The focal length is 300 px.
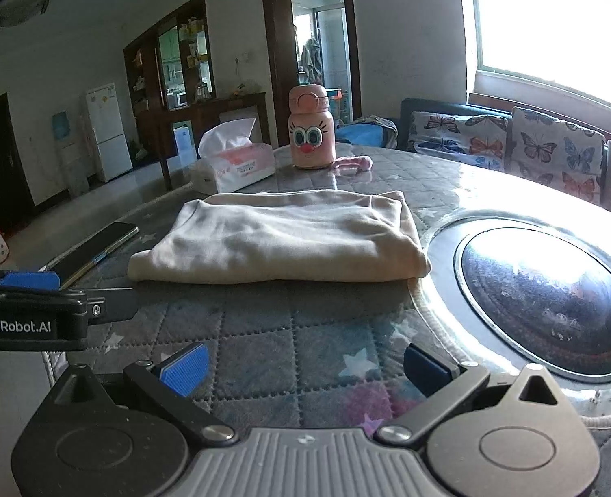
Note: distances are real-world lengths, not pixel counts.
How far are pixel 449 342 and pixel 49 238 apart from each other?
3.690 m

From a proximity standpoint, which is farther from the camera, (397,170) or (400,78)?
(400,78)

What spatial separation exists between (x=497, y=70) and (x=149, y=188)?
372.4 centimetres

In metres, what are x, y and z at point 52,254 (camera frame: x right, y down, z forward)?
(-2.400, -0.003, 2.127)

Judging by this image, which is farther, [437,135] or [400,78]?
[400,78]

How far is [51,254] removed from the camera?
2.128 metres

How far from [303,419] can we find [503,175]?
0.566 metres

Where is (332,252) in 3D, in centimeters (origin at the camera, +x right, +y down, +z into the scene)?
(2.2, 0.3, 24.8)

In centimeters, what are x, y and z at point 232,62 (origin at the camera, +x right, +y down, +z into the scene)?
(-71.8, -187.0, 256.0)

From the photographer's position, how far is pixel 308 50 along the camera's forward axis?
11.499ft

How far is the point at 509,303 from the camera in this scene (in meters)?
0.210

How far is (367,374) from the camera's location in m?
0.174

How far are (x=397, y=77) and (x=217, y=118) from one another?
1904 millimetres

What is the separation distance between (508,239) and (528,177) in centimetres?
148.6

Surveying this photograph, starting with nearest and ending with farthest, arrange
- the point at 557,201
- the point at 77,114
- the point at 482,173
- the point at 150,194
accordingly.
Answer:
the point at 557,201 → the point at 482,173 → the point at 150,194 → the point at 77,114

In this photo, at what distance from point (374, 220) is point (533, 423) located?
0.828 feet

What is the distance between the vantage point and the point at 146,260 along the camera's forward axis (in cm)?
26.8

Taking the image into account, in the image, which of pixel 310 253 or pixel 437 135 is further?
pixel 437 135

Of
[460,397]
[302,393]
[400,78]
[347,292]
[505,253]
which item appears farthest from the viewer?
[400,78]

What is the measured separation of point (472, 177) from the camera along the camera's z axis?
479 mm

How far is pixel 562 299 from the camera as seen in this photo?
0.203 meters

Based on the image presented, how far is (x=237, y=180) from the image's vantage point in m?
0.465

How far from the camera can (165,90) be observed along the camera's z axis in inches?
155.16
